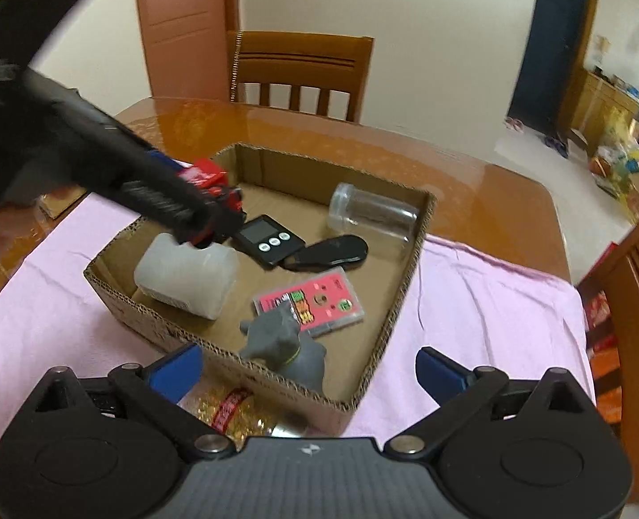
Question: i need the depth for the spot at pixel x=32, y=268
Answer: 33.0 centimetres

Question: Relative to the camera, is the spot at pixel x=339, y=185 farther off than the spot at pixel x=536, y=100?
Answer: no

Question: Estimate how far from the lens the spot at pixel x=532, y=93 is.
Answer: 278.7 centimetres

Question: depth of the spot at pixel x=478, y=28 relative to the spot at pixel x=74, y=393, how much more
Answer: 127.4 centimetres

